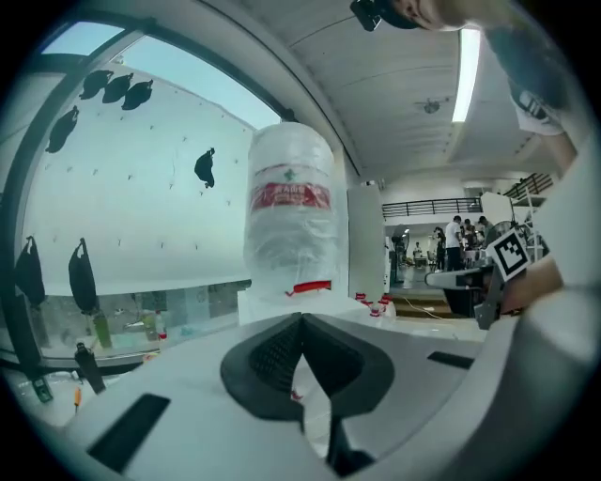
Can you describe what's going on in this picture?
A fisheye view looks past a pair of dark gripper fingers toward a large, plastic-wrapped cylinder with a red label. Dark bags hang on a pale panel to the left, and part of a person is visible at the upper right. Several people are gathered in the background near a railing.

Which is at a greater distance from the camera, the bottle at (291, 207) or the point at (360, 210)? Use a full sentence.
Out of the bottle at (291, 207) and the point at (360, 210), the one further from the camera is the point at (360, 210).

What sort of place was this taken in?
It looks like an indoor workspace with large windows and a white ceiling.

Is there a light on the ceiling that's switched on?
Yes, a long bright one.

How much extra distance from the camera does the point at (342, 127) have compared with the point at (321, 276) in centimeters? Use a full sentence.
Subtracting the depth of the point at (321, 276) from that of the point at (342, 127) gives 135 cm.

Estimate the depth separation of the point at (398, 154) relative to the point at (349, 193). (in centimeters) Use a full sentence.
Subtracting the depth of the point at (349, 193) from that of the point at (398, 154) gives 31 cm.

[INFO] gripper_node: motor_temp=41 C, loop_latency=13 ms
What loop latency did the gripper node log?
The logged loop latency was 13 ms.

